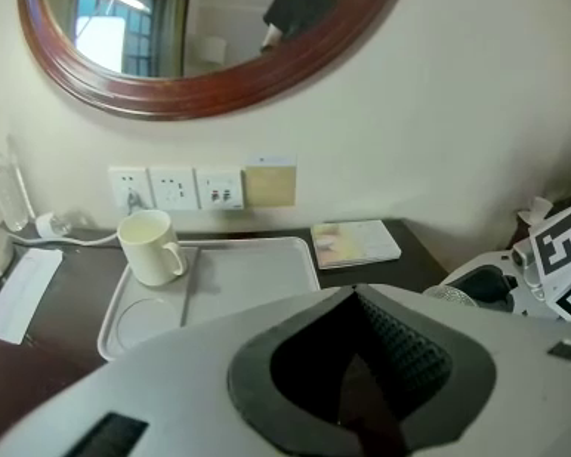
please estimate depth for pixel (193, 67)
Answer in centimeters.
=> The camera is 30.9 centimeters from pixel (193, 67).
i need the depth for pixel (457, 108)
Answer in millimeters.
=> It's about 370 millimeters away.
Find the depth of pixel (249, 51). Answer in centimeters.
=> The camera is 29.7 centimeters from pixel (249, 51).
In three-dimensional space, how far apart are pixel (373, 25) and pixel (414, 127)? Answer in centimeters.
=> It comes to 24.1 centimeters.
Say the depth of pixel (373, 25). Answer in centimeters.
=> The depth is 27.5 centimeters.
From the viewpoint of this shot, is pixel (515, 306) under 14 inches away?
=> yes
